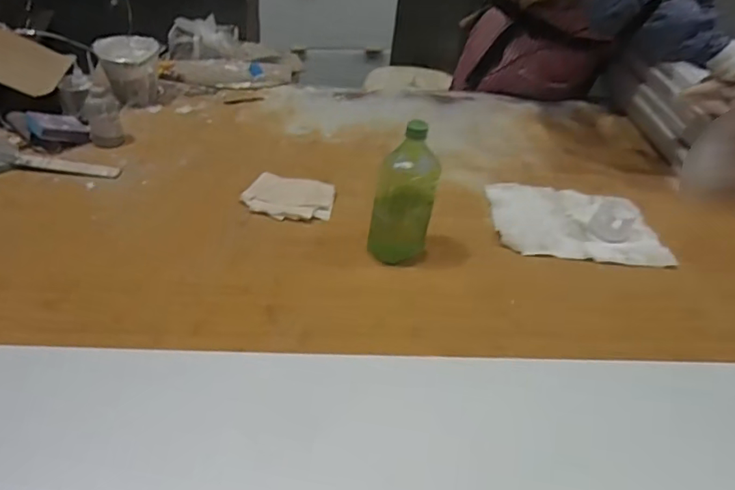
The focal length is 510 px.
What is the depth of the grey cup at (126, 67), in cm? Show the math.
Edge pixels: (126, 35), (126, 105)
Real size ≈ 16.1 cm
Apparent size = 105 − 35 = 70 px
Distance = focal length × real size ÷ apparent size = 510 × 16.1 ÷ 70 = 117.3 cm
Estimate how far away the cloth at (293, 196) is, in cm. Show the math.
Edge pixels: (242, 191), (333, 206)
Real size ≈ 16.1 cm
Apparent size = √((333 − 242)² + (206 − 191)²) = 92 px
Distance = focal length × real size ÷ apparent size = 510 × 16.1 ÷ 92 = 89.2 cm
